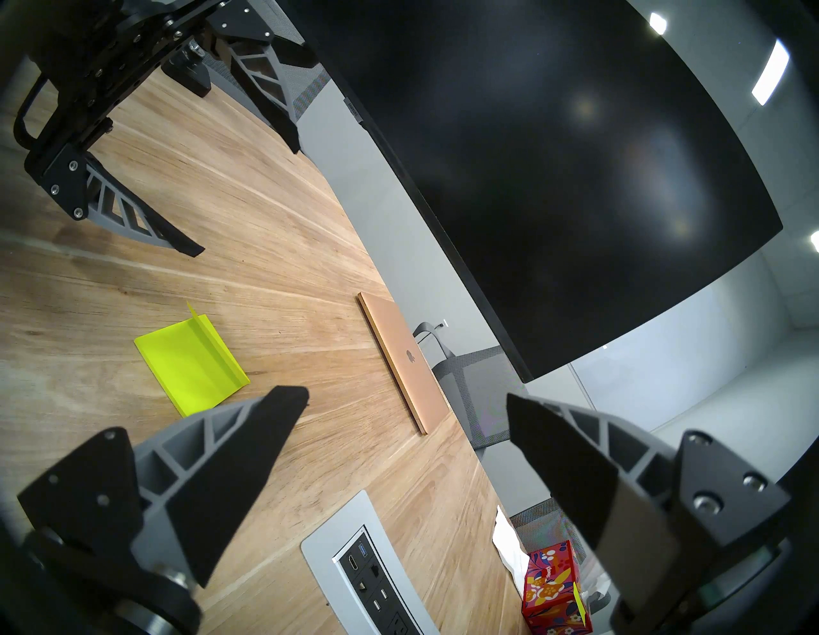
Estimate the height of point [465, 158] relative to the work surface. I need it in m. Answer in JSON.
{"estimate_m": 0.289}
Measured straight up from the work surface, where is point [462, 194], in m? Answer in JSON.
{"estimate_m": 0.265}
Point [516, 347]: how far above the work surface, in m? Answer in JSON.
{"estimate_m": 0.229}
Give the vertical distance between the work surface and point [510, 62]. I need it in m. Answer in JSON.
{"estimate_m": 0.393}
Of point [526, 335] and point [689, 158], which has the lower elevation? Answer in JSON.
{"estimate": "point [526, 335]"}
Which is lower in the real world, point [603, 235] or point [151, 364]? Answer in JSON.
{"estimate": "point [151, 364]"}
